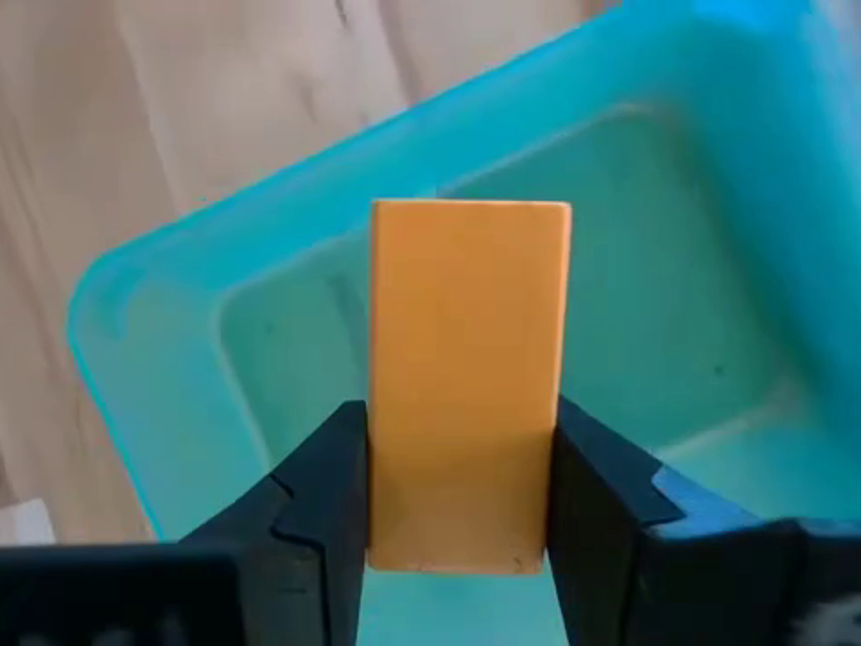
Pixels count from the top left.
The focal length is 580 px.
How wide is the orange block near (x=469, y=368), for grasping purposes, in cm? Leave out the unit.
2.8

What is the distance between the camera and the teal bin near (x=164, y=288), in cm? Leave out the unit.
19.8

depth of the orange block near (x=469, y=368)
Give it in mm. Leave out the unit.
88

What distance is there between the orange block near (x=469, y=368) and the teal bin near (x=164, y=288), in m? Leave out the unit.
0.143

